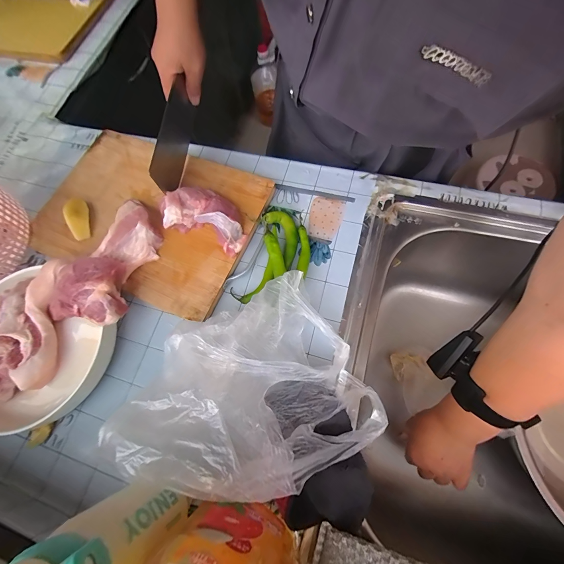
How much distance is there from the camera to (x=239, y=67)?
1.268m

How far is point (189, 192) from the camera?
1.272 ft

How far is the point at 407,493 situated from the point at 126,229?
61.6 centimetres

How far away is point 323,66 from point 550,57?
0.164 m

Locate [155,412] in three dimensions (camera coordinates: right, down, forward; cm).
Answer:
(-12.3, 12.7, 27.1)

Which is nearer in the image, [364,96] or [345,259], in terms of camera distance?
[364,96]

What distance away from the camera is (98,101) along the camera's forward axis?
62.8 cm

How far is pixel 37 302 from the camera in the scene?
35.8cm

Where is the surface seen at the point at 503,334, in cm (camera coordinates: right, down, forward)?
(22.2, 5.2, 28.0)

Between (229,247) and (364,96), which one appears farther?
(229,247)

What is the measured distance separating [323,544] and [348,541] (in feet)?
0.079

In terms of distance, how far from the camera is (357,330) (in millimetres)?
345

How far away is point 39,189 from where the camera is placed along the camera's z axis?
0.474 meters

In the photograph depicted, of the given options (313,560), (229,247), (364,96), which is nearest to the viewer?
(364,96)

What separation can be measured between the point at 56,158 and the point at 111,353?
15.33 inches

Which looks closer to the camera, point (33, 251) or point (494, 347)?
point (494, 347)

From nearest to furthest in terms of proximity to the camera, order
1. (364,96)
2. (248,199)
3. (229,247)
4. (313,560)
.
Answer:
(364,96) < (313,560) < (229,247) < (248,199)

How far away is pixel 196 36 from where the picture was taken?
0.354 m

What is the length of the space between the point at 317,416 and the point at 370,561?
0.128 metres

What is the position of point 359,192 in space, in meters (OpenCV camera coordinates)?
(0.117, -0.134, 0.419)

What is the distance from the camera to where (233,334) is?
299 millimetres

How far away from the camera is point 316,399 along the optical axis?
0.972 feet

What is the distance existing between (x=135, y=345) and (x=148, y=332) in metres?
0.022
